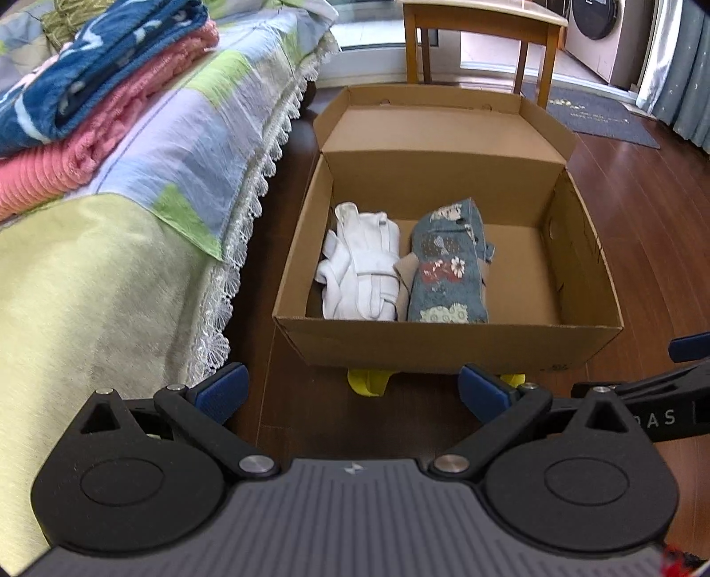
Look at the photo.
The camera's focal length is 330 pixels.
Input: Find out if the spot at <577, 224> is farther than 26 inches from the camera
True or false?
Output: False.
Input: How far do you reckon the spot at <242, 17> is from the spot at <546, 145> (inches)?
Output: 30.7
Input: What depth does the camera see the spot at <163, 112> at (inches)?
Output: 12.5
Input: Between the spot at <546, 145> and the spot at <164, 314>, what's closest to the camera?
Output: spot at <164, 314>
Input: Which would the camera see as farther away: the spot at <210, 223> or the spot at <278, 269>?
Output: spot at <278, 269>
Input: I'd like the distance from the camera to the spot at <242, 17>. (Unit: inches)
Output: 23.5
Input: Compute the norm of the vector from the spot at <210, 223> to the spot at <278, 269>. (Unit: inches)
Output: 10.6
